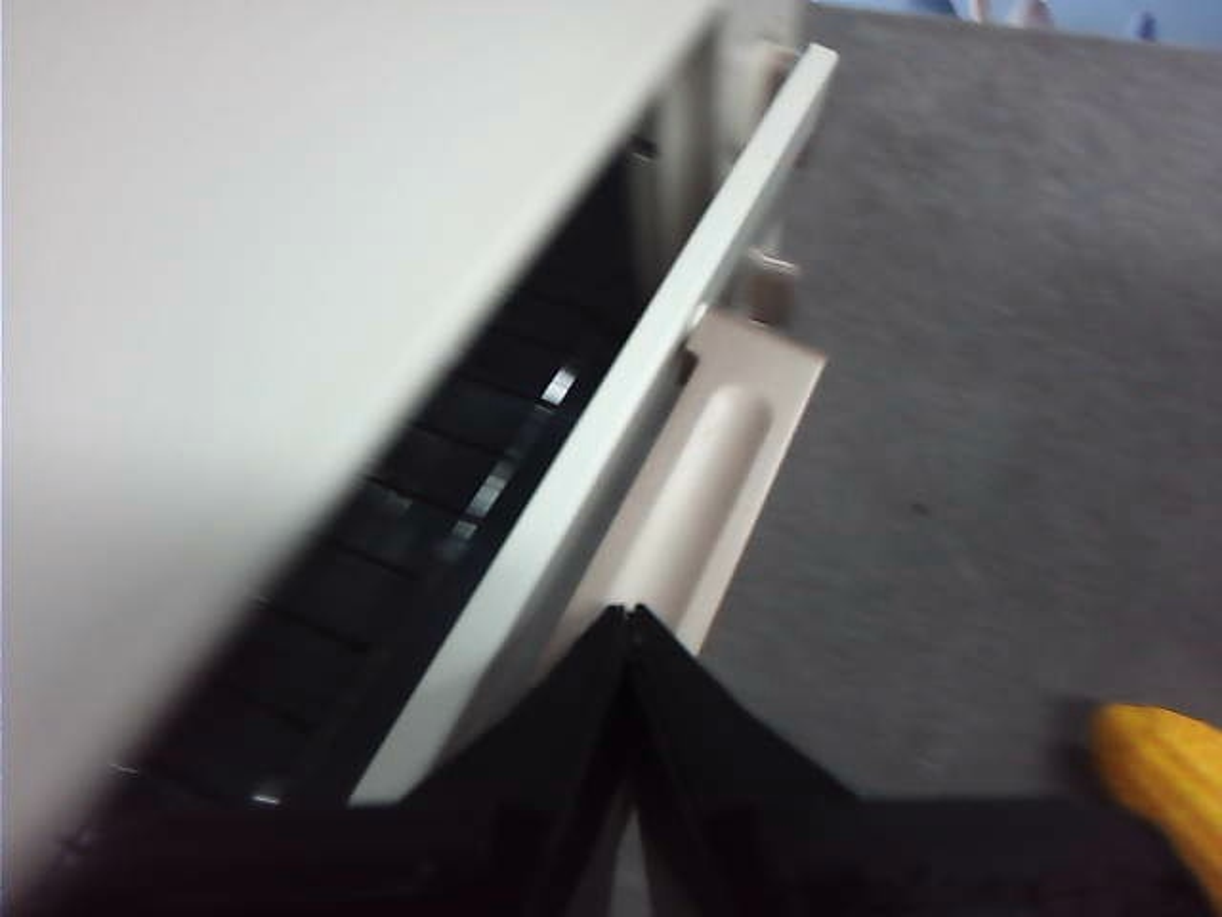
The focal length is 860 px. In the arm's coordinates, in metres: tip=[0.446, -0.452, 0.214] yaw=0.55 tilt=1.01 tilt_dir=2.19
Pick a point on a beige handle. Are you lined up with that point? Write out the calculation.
Beige handle: pixel (669, 554)
Going straight down, the gripper lands at: (704, 914)
Gap right in the image ≈ 0.005 m, after correcting for the viewing angle (in raw pixels, the point is left of the landing spot)
Gap up in the image ≈ 0.030 m
Image right, in the arm's axes = (cos(yaw), sin(yaw)) = (cos(0.55), sin(0.55)) = (0.853, 0.523)
Image up, in the arm's axes = (-sin(yaw), cos(yaw)) = (-0.523, 0.853)
Move = gap right * image right + gap up * image up = 0.005 * (0.853, 0.523) + 0.030 * (-0.523, 0.853) = (-0.011, 0.028) m
Goal = tip + move = (0.446, -0.452) + (-0.011, 0.028) = (0.435, -0.424) m
Length of the move = sqrt((-0.011)^2 + 0.028^2) = 0.030 m
Lined up (within 0.02 m)? 0.030 >= 0.02, so no
